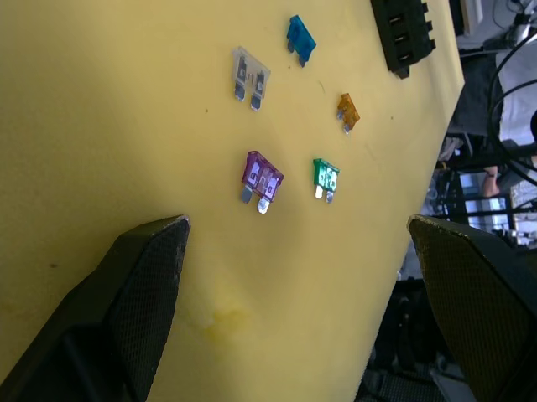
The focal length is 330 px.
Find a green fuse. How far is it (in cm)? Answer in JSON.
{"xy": [325, 179], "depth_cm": 16.2}
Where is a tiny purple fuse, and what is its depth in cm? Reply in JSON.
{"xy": [262, 177], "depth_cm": 12.5}
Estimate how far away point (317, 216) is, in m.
0.155
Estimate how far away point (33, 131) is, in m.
0.070
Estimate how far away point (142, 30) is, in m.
0.094
